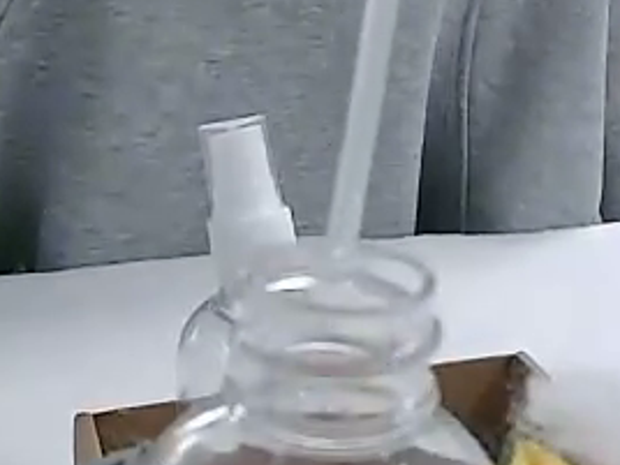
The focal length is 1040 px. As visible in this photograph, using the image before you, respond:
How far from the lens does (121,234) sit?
500 mm

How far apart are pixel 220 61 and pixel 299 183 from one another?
0.254ft

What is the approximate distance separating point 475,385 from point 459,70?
23.4 centimetres

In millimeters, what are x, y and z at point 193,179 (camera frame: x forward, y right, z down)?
(494, -56, -25)

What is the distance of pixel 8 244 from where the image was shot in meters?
0.501

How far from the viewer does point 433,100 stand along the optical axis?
542 millimetres

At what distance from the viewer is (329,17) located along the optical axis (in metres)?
0.478

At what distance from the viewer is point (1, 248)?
1.642 ft

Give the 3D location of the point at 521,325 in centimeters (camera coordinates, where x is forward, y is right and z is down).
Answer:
(48.4, 9.8, 4.3)

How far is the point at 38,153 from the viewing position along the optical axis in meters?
0.475

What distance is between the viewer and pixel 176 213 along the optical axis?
1.646 ft

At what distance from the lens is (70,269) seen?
1.663ft

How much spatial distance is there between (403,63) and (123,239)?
16.0 cm

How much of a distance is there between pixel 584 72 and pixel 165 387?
274mm

